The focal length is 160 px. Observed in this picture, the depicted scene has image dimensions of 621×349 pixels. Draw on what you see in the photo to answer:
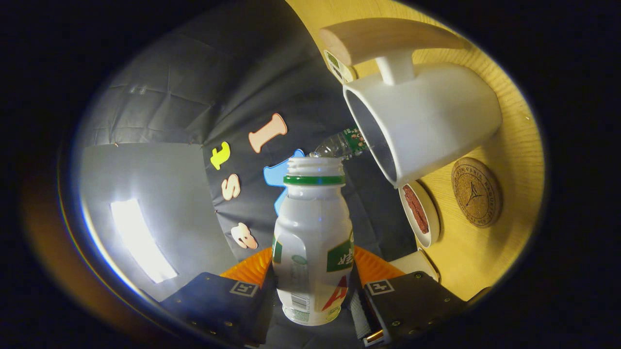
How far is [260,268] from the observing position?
88mm

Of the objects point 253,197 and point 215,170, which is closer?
point 253,197

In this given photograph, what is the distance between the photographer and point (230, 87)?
68.4 cm

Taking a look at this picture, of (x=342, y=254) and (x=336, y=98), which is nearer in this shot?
(x=342, y=254)

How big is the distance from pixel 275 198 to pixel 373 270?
0.870 metres

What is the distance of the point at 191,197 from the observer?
45.15 inches

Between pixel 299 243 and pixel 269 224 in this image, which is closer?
pixel 299 243

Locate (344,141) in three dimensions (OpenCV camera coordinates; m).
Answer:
(0.064, -0.096, 0.330)

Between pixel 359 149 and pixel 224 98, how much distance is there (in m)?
0.925

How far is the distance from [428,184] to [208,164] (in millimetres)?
1493

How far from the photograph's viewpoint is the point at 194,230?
43.57 inches

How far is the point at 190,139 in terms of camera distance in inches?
37.15

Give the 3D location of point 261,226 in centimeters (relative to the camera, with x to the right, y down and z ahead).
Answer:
(-35.0, 34.7, 96.3)

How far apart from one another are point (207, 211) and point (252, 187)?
2.194 ft

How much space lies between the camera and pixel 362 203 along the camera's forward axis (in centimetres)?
72.5

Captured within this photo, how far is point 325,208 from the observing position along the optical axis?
87 millimetres

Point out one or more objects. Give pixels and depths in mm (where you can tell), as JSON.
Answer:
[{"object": "white cup", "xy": [426, 123]}, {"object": "round cork coaster", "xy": [476, 193]}, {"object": "clear plastic bottle", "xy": [340, 144]}, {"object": "white juice bottle", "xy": [313, 242], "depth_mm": 81}, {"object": "small white dish", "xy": [420, 213]}, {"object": "wooden table", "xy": [485, 252]}]

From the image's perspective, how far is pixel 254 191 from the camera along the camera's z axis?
97.3 centimetres
